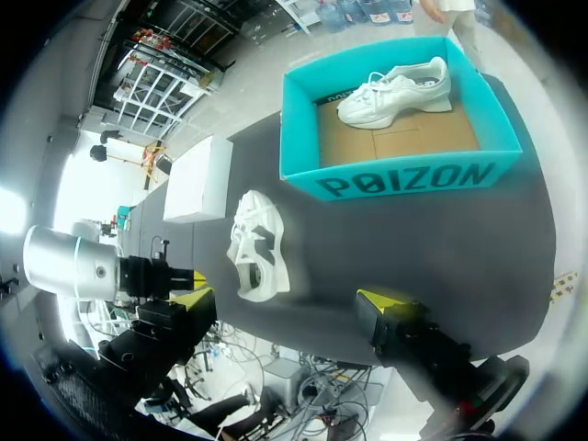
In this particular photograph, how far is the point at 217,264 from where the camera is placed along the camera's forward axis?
0.641m

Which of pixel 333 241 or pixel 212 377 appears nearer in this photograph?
pixel 333 241

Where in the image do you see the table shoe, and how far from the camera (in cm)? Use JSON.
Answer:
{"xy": [258, 244], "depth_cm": 44.0}

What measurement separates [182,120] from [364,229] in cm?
449.9

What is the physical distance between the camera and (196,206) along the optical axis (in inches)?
23.09

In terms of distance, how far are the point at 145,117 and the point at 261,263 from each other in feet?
17.730

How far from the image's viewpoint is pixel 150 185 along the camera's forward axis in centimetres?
393.2

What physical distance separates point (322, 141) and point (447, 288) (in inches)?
17.10

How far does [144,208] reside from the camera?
1.421m

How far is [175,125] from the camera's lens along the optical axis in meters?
3.638

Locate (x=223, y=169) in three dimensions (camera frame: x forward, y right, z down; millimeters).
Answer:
(642, -226, -189)

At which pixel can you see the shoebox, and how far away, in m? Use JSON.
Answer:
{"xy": [405, 178], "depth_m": 0.262}

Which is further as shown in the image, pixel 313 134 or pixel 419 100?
pixel 313 134

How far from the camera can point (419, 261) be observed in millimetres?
303

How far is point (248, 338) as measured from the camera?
1.517 meters

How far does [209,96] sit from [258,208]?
3.589m

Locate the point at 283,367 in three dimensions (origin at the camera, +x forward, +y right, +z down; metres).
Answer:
(1.023, -0.028, 0.956)

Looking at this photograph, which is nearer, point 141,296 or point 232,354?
point 141,296

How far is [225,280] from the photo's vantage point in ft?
1.991
